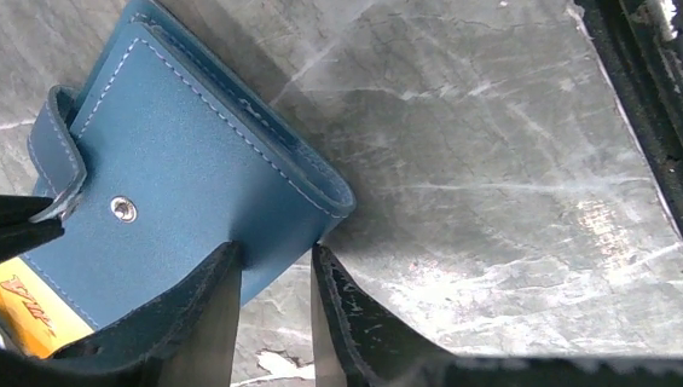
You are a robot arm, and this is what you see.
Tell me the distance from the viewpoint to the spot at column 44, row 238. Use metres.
about 0.136 m
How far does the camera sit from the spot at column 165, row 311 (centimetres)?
about 9.0 cm
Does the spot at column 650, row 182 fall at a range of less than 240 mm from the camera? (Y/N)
Y
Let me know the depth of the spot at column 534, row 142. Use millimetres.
about 124 mm
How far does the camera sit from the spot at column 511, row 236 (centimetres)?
about 13.6 cm
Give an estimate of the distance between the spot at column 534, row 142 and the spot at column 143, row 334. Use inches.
about 3.7 in
